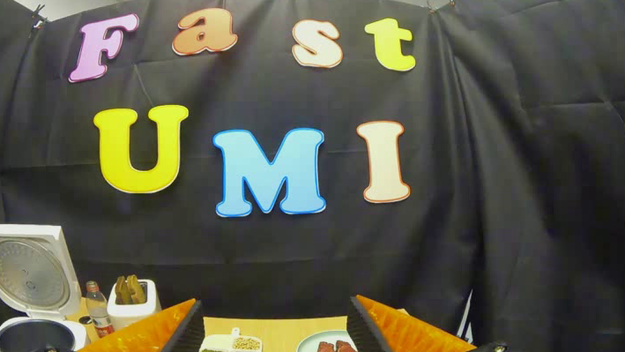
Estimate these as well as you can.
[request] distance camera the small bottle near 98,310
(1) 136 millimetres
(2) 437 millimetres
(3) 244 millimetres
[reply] 2
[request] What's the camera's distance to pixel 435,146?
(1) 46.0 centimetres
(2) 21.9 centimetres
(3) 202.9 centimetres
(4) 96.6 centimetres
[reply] 4
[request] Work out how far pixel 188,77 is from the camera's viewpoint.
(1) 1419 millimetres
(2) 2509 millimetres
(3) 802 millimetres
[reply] 3
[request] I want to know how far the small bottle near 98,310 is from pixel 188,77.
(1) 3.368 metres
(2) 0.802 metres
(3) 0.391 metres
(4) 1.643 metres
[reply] 2
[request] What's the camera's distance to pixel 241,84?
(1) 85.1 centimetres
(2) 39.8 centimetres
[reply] 1
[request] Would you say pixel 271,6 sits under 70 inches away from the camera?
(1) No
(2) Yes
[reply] 2
